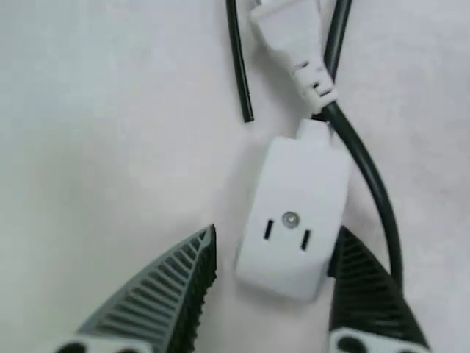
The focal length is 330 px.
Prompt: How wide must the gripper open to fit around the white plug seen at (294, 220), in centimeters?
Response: 2.7 cm.

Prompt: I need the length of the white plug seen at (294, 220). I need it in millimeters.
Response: 56 mm.

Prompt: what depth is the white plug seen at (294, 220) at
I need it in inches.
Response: 4.1 in.

